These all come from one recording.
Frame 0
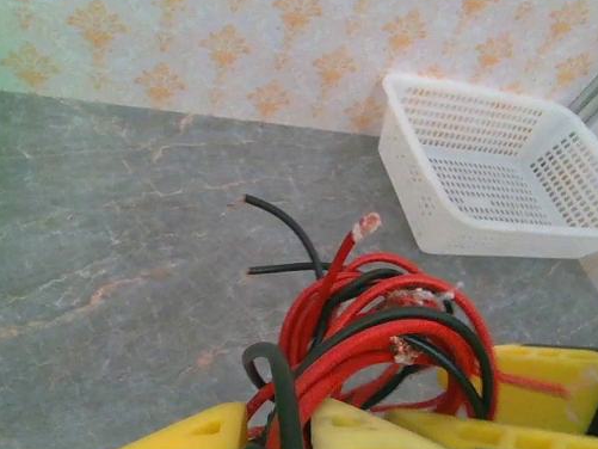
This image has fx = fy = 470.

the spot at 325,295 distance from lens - 141 millimeters
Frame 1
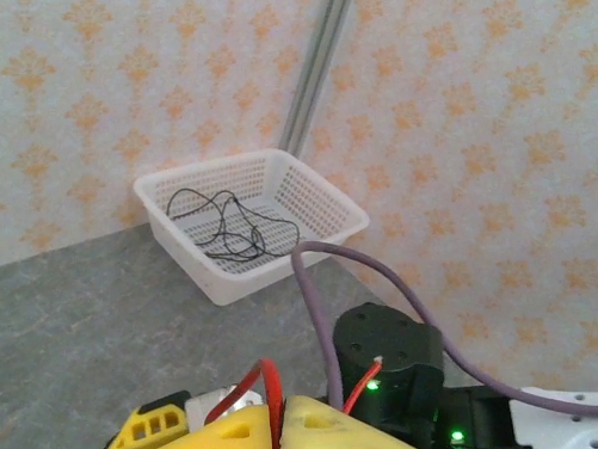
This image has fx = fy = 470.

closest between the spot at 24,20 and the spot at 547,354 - the spot at 24,20
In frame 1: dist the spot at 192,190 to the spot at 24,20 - 380 millimeters
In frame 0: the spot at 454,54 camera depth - 644 millimeters
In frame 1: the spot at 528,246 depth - 714 millimeters
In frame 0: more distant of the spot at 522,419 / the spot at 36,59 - the spot at 36,59
